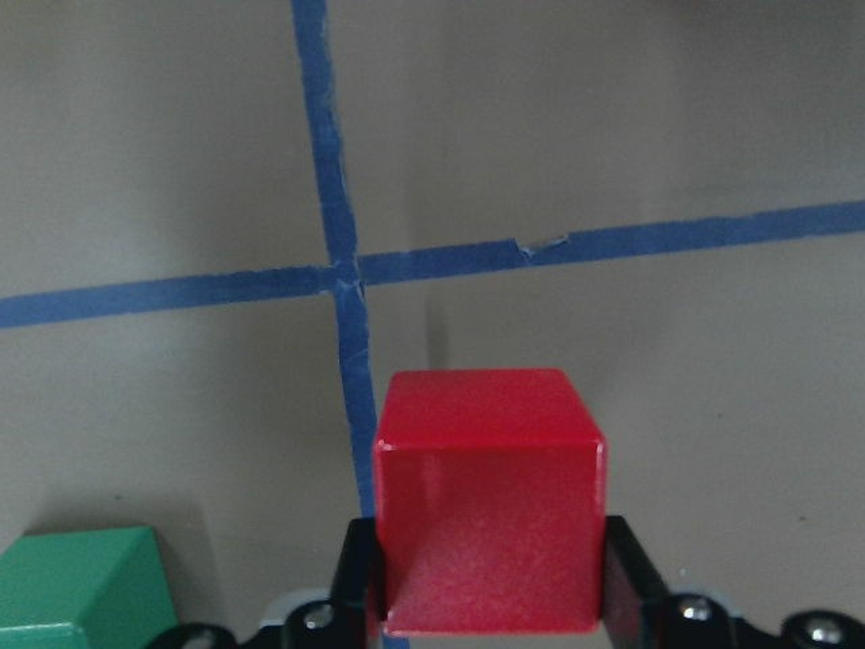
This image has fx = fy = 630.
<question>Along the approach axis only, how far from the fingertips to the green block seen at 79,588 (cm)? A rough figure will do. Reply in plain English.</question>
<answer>3 centimeters or so.</answer>
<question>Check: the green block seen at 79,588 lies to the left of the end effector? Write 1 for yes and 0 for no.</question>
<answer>1</answer>
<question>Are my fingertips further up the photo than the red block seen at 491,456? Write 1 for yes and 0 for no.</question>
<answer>0.</answer>
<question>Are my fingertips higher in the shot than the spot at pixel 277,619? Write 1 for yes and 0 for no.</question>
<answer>1.</answer>
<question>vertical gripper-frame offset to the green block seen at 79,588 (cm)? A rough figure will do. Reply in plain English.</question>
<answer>Around 3 centimeters down, I think.</answer>
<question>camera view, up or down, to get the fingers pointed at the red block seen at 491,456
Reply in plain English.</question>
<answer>Shift up.</answer>
